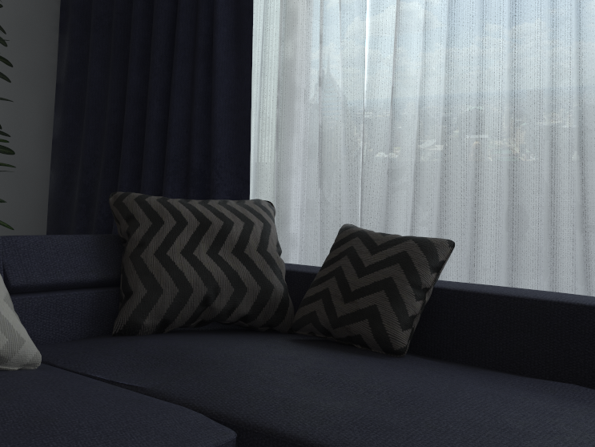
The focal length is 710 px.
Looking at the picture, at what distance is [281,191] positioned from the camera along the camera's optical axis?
3252mm

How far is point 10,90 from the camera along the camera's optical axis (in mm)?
4050

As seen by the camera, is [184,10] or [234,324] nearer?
[234,324]

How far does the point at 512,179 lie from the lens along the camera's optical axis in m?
2.58

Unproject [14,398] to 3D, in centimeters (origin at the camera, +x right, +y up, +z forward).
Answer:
(-56, -34, 143)

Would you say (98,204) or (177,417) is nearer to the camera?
(177,417)

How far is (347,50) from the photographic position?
305cm

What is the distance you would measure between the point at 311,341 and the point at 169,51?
6.93 feet

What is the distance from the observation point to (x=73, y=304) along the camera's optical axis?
6.89ft

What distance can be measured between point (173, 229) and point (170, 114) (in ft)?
4.81

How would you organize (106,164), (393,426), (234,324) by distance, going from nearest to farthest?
(393,426), (234,324), (106,164)

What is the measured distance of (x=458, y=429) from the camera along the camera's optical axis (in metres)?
1.37

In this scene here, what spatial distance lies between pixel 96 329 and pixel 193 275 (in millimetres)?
331

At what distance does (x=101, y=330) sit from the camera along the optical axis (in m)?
2.18

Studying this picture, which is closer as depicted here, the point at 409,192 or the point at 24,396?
the point at 24,396

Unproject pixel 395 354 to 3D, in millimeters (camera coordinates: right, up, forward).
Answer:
(261, -348, 1951)

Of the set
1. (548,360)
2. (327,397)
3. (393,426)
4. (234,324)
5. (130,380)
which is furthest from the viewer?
(234,324)

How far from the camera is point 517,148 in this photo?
8.43 ft

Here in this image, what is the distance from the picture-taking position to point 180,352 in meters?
1.86

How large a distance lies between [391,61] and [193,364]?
1.71 metres

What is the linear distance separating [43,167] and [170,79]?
1117 millimetres

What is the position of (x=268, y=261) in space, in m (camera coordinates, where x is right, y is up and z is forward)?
(-0.09, -0.12, 2.31)

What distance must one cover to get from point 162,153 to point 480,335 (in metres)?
2.20
